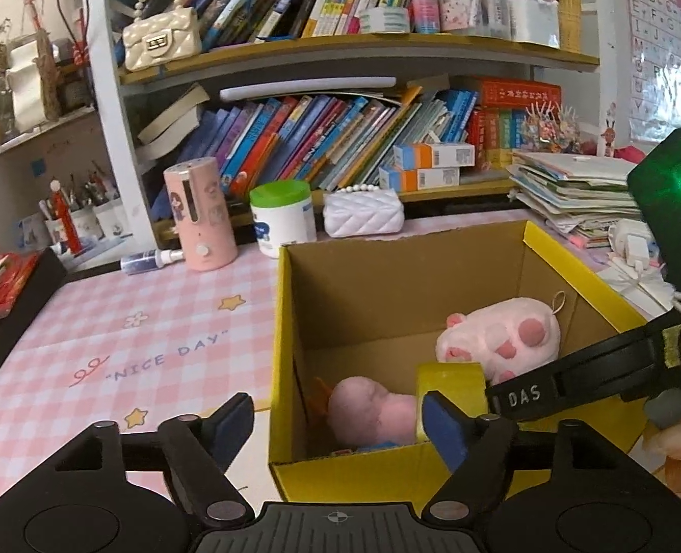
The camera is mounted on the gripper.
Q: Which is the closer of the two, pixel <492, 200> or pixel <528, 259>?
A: pixel <528, 259>
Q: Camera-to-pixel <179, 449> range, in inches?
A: 3 inches
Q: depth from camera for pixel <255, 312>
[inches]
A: 18 inches
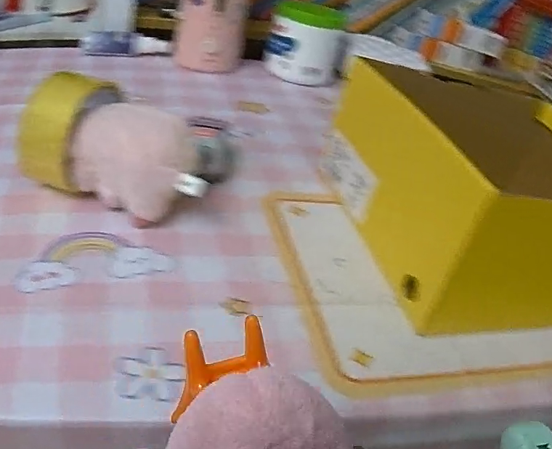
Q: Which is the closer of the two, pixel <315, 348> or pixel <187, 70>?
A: pixel <315, 348>
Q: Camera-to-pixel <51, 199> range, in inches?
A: 16 inches
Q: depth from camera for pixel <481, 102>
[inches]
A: 21 inches
